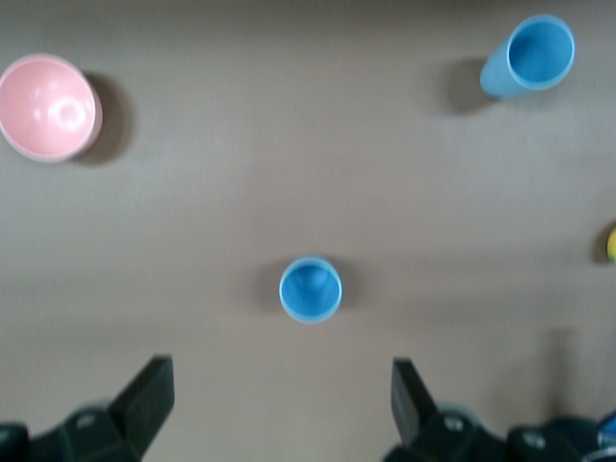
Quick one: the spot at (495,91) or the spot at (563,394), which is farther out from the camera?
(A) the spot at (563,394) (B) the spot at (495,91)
A
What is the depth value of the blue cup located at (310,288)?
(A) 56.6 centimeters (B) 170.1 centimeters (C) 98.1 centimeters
A
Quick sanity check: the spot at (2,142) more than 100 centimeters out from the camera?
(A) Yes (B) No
B
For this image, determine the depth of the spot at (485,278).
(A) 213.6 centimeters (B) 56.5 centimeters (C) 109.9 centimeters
B
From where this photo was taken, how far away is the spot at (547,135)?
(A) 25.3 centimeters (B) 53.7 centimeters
B
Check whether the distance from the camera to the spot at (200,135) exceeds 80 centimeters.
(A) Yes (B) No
B
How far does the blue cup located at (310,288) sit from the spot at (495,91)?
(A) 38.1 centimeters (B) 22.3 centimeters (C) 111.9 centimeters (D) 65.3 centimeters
A
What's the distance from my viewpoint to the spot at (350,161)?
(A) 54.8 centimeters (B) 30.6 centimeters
A
